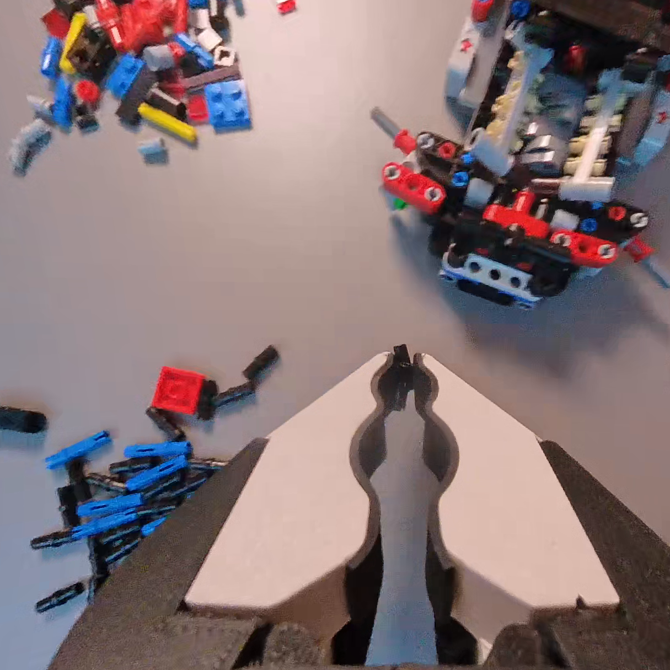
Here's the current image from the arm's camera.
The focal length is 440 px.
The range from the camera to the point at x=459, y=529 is 6.9 centimeters.
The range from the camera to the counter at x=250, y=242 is 19.7 centimeters.
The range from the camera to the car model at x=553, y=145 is 15.0 centimeters.
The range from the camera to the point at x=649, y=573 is 5.6 centimeters.
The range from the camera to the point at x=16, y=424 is 18.8 centimeters.
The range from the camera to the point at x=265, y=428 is 18.1 centimeters.
